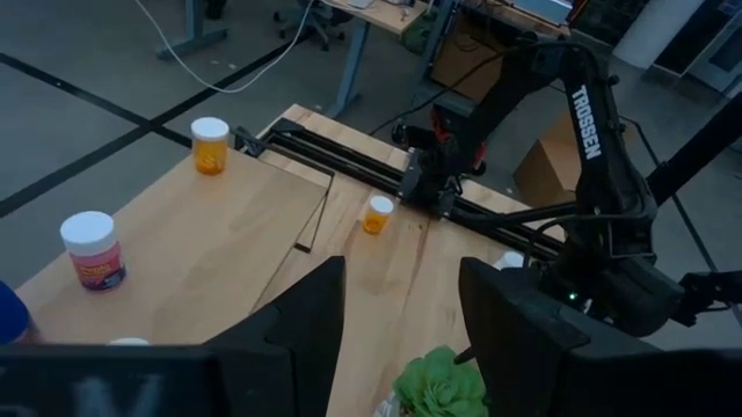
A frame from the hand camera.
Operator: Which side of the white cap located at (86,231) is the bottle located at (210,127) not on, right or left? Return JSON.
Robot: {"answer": "left"}
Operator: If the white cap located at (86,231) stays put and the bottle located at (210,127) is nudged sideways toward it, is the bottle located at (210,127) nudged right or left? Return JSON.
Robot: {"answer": "left"}
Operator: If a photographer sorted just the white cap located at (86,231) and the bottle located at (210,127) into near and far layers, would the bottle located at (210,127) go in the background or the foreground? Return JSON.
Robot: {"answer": "the background"}
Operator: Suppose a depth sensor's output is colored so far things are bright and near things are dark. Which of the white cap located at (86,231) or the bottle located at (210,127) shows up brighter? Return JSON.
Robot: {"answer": "the bottle"}
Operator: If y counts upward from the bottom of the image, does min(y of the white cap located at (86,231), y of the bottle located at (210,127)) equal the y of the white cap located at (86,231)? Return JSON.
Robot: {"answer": "yes"}
